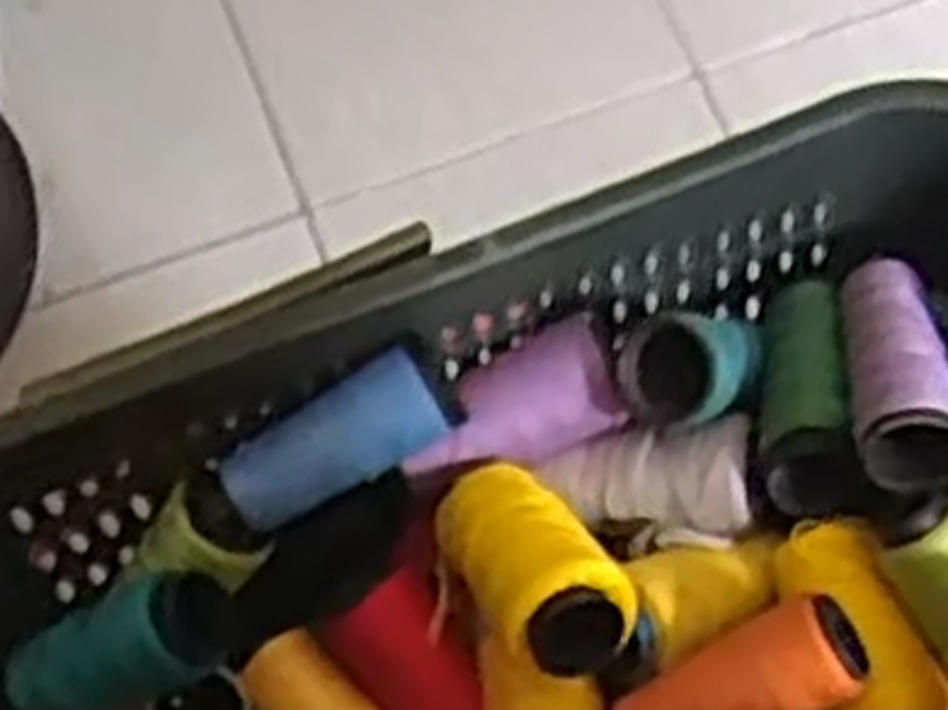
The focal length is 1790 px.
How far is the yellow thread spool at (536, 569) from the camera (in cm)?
75.0
